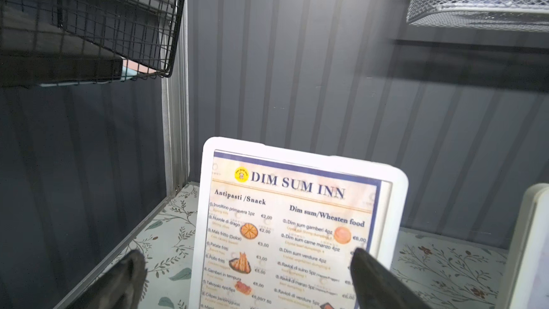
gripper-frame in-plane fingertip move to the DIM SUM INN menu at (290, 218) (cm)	right: 3.9, then down: 5.0
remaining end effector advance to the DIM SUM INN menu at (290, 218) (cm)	7.0
